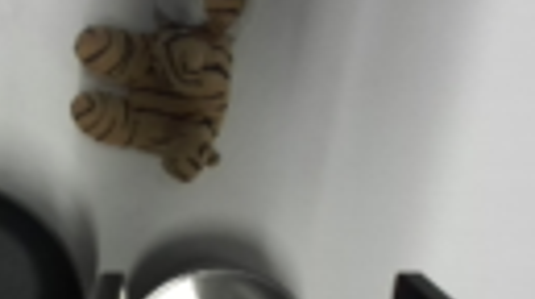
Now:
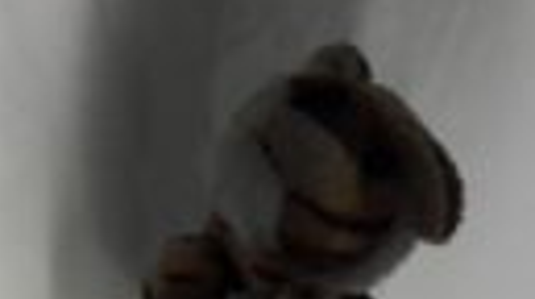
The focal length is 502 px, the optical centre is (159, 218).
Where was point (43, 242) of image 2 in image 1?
[28, 57]
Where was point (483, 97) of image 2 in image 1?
out of view
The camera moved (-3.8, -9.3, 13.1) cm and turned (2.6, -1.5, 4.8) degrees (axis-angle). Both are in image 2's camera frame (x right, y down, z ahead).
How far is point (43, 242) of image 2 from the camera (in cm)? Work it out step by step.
Match in image 1: (28, 57)
Lens distortion: small
Without the rotation = (28, 57) rotated by (-2.6, 1.5, -4.8) degrees = (32, 93)
Shift in y = 93 - 242 = -149 px
Pixels from centre = 93 - 218 = -125 px
Depth = (focal length * move down - pixels from centre * move ahead) / shift = (502 * (-9.3) - (-125) * 13.1) / (-149) = (-4668.6 - (-1637.5)) / (-149) = -3031.1 / (-149) = 20.3 cm
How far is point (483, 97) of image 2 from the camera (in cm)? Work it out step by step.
Match in image 1: out of view, so can't triangulate
Depth by eye ~ 20.2 cm
